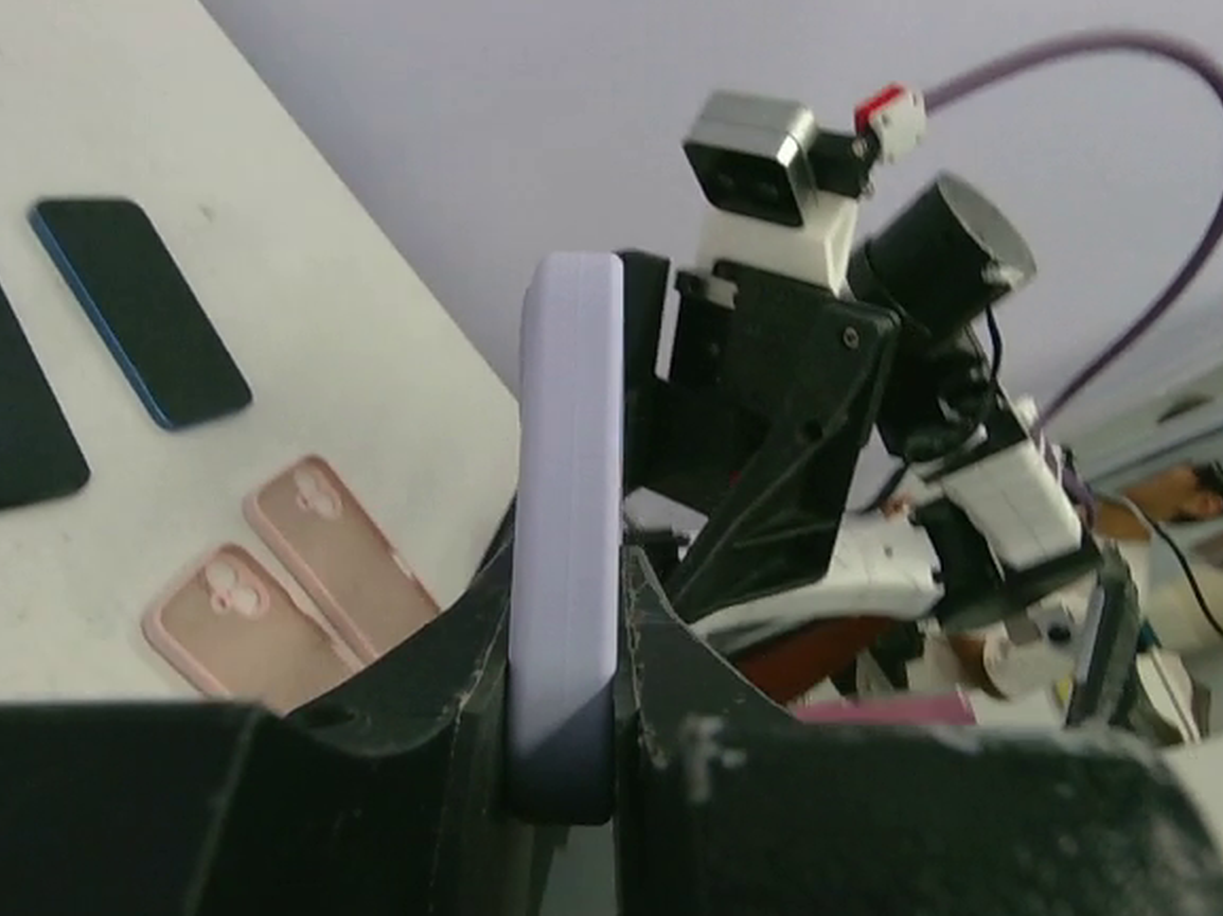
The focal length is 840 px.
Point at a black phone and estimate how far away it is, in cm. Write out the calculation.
Position in the image: (104, 242)
Edges: (75, 197), (210, 418)
Size in the image = sqrt((210 - 75)^2 + (418 - 197)^2) = 259 px
True size: about 14.6 cm
Distance from the camera = focal length * true size / size in the image = 840 * 14.6 / 259 = 47.4 cm
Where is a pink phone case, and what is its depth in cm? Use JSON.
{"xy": [306, 516], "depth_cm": 51.5}
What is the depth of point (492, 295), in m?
0.816
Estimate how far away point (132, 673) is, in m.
0.388
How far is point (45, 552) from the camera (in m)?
0.380
